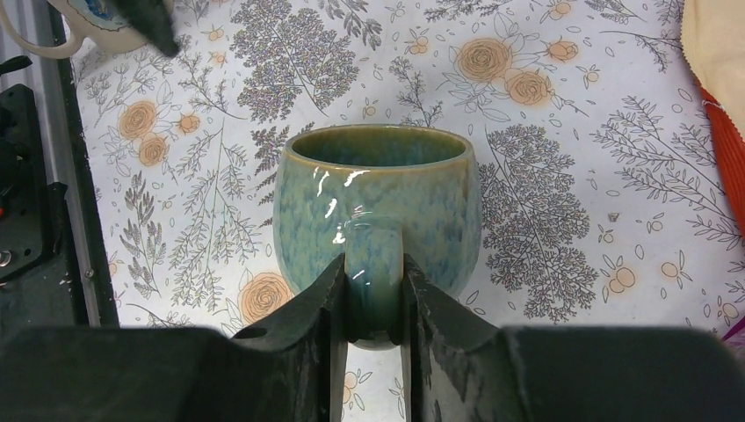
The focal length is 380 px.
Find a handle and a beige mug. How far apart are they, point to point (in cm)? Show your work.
Handle: pixel (373, 243), depth ≈ 12.3 cm
Beige mug: pixel (97, 24), depth ≈ 34.3 cm
Gap across the image ≈ 31.4 cm
Depth gap = 34.3 - 12.3 = 22.0 cm
Straight-line distance = √(gap across the image² + depth gap²) = √(31.4² + 22.0²) = 38.3 cm
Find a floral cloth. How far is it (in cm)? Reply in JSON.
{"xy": [552, 78], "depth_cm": 26.9}
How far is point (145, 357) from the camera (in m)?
0.033
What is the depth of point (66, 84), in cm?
37.7
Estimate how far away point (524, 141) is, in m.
0.259
